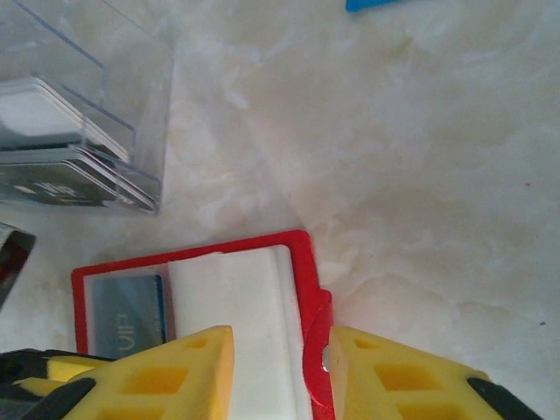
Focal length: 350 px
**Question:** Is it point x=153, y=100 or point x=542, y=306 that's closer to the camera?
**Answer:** point x=542, y=306

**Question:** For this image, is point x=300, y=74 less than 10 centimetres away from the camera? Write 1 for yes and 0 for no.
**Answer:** 0

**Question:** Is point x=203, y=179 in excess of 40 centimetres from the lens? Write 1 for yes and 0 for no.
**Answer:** 0

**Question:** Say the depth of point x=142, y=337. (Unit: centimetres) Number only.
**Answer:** 19.2

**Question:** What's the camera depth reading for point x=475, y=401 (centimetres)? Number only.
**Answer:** 5.7

